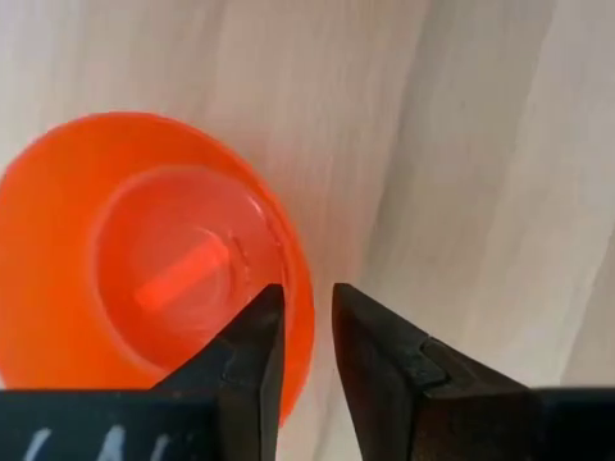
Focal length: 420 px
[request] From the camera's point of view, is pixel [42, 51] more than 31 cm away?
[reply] no
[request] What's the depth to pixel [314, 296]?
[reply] 16.3 cm
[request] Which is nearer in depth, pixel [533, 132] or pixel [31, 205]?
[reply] pixel [31, 205]
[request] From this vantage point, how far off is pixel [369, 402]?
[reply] 8.0 cm
